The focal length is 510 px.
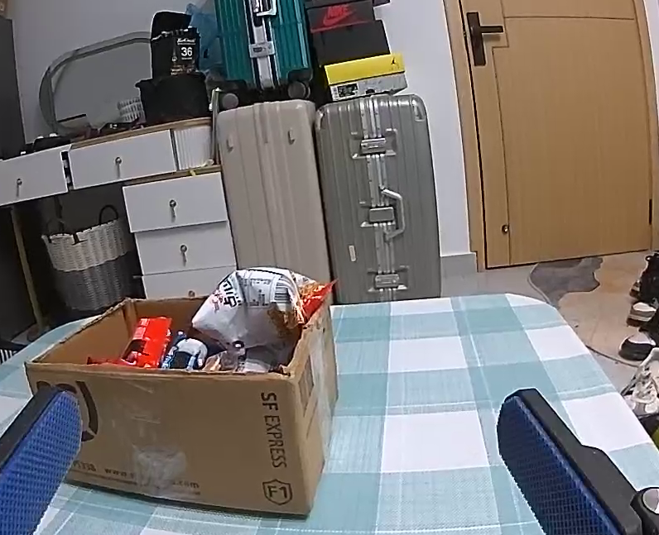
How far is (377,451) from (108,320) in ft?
0.930

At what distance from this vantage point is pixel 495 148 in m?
2.211

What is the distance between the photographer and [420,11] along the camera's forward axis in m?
2.057

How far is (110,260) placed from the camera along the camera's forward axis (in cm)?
192.6

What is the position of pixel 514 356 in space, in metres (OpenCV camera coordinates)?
(0.198, 0.095, 0.513)

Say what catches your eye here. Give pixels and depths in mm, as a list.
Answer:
- large silver bag [258, 302]: 375 mm

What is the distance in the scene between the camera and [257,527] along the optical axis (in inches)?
12.42

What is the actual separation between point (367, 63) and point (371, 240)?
63.4 centimetres

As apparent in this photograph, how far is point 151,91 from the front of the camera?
5.692 feet

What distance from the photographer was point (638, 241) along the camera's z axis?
2.289 meters

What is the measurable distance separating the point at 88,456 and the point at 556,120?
237.0 centimetres

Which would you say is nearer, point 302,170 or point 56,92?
point 302,170

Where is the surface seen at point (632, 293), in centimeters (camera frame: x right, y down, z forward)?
(120.0, 10.8, 175.0)

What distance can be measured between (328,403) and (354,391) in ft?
0.244

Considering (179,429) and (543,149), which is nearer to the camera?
(179,429)

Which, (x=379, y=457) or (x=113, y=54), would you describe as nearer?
(x=379, y=457)

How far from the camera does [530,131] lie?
2183 millimetres

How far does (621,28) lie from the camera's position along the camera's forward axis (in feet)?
6.642
